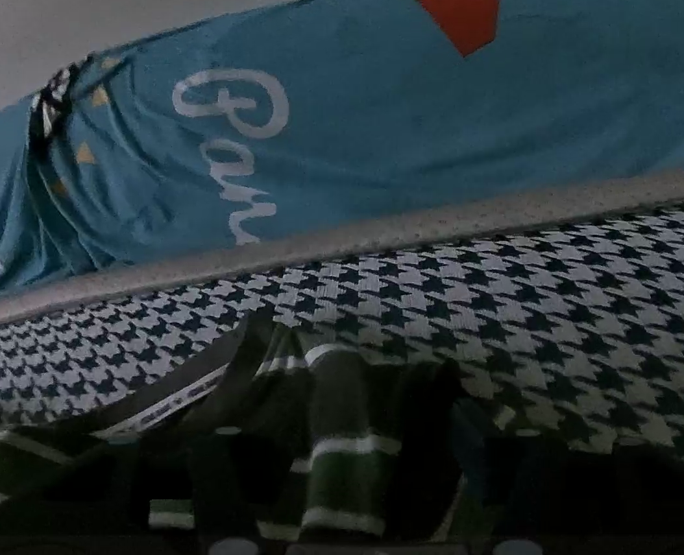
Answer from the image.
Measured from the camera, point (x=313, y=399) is 0.203 m away.
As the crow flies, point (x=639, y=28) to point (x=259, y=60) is 0.287 m.
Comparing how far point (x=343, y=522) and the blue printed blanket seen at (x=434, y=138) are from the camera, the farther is the blue printed blanket seen at (x=434, y=138).
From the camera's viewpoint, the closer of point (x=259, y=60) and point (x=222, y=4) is point (x=259, y=60).
